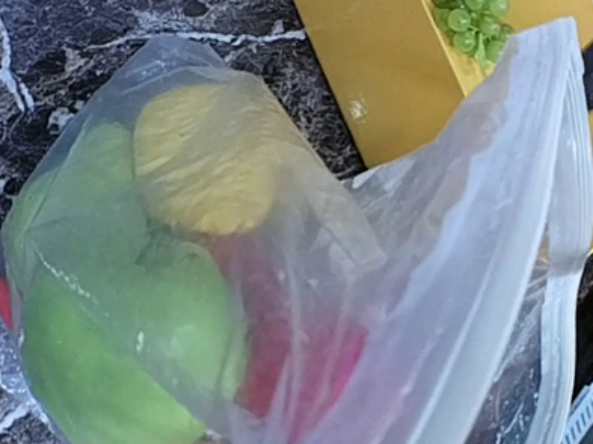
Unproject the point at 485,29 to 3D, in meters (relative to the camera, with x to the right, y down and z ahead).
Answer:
(0.155, -0.153, 0.381)

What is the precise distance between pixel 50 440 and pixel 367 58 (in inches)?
10.69

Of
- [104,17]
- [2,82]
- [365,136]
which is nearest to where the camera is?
[2,82]

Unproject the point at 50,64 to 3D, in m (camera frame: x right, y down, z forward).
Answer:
(-0.135, -0.086, 0.254)

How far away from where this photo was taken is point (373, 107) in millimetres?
299

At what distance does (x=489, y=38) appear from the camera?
15.42 inches

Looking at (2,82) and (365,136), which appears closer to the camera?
(2,82)

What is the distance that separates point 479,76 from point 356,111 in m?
0.158

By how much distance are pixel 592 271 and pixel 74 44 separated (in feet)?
1.691

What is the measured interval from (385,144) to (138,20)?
0.166m

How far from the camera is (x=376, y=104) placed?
296mm

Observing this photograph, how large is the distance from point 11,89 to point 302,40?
0.191m

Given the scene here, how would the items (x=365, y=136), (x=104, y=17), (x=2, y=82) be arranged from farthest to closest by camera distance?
1. (x=365, y=136)
2. (x=104, y=17)
3. (x=2, y=82)

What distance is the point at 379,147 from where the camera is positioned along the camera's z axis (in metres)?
0.311

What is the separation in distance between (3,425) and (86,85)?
189mm

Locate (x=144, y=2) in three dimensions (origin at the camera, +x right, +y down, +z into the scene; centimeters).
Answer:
(-9.1, -13.3, 28.5)

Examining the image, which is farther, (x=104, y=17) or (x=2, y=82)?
(x=104, y=17)

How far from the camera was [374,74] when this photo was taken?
28.4 centimetres

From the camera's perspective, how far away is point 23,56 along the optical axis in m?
0.246

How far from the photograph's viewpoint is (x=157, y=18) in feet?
0.944

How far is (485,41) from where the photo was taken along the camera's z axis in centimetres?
39.1

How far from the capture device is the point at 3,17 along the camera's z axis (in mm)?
242
